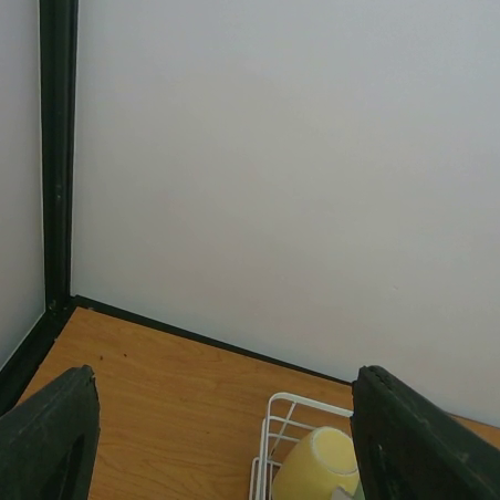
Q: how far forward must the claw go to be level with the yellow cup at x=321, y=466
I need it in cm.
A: 23.0 cm or so.
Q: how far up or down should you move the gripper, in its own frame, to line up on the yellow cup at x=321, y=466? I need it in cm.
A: You'd move 32.6 cm down.
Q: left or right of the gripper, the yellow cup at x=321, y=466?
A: Right, that's it.
